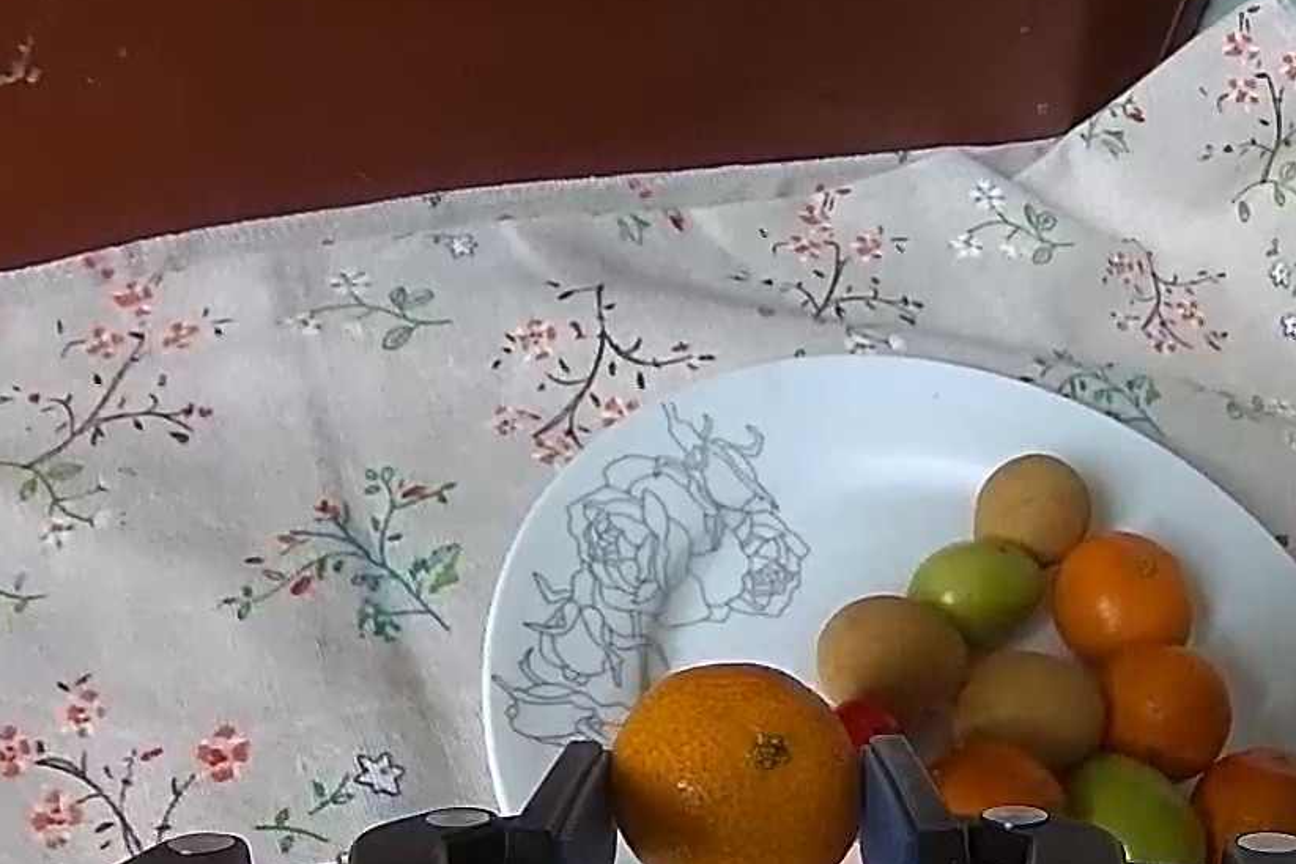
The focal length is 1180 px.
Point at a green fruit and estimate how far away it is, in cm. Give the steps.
Location: (983, 587)
Edges: (938, 551), (1026, 619)
Apparent span = √((1026 − 938)² + (619 − 551)²) = 111 px
Physical span ≈ 2.4 cm
Distance from the camera = focal length × physical span / apparent span = 1180 × 2.4 / 111 = 25.5 cm
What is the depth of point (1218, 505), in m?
0.294
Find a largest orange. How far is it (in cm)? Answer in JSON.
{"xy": [729, 764], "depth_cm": 14.0}
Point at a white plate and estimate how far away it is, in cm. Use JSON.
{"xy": [773, 494], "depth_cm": 27.3}
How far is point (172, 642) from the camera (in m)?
0.217
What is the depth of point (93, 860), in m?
0.183
